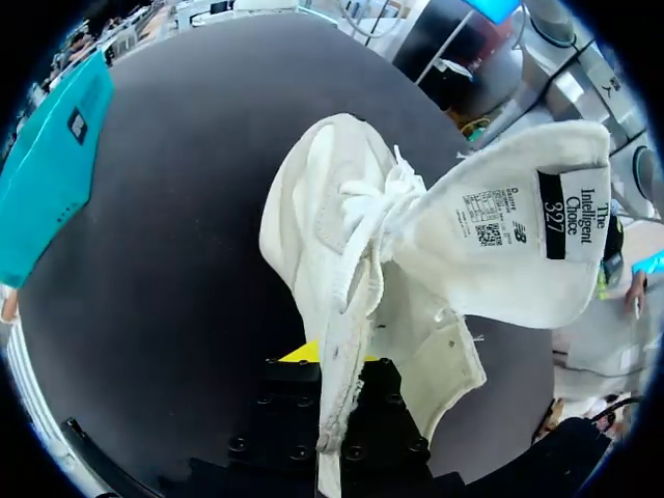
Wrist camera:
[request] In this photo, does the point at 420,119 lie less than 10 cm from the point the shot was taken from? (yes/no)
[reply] no
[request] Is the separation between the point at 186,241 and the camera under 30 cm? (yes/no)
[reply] yes
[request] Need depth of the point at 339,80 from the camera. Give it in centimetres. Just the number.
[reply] 29.6
